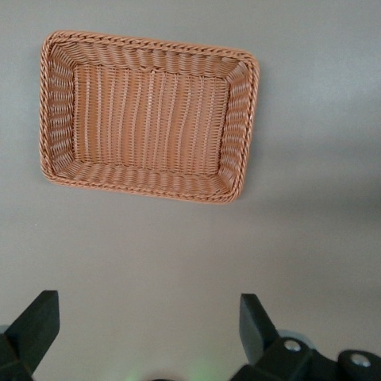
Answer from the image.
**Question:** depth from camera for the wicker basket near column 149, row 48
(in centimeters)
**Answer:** The depth is 47.6cm.

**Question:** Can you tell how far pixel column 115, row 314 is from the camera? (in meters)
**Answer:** Roughly 0.635m.

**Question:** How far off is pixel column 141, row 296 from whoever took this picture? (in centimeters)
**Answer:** I'd estimate 62.7cm.

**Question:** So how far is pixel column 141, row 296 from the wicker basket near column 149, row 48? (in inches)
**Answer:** ~18.4in

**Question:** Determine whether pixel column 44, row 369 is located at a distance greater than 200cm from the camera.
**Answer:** no

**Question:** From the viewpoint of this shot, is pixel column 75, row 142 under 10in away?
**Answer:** no

